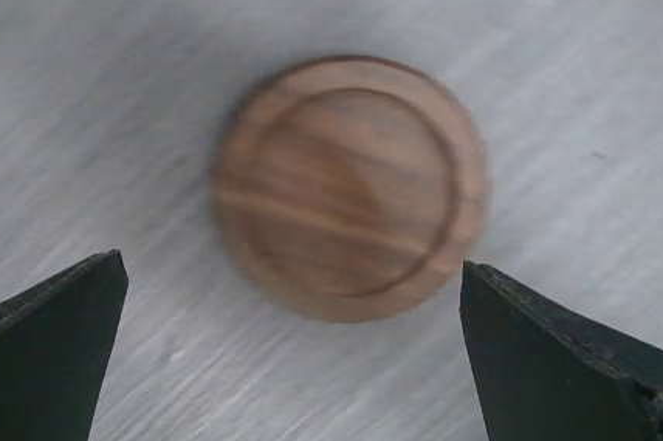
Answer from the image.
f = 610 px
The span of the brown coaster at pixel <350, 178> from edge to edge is 8.9 cm.
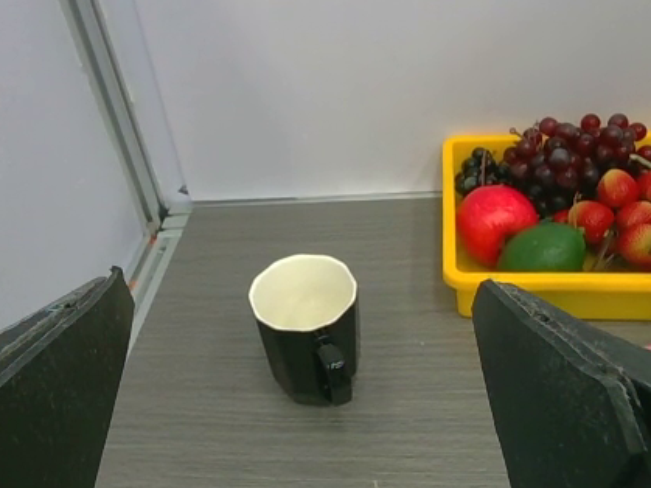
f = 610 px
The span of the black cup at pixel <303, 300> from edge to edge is 7.4 cm.
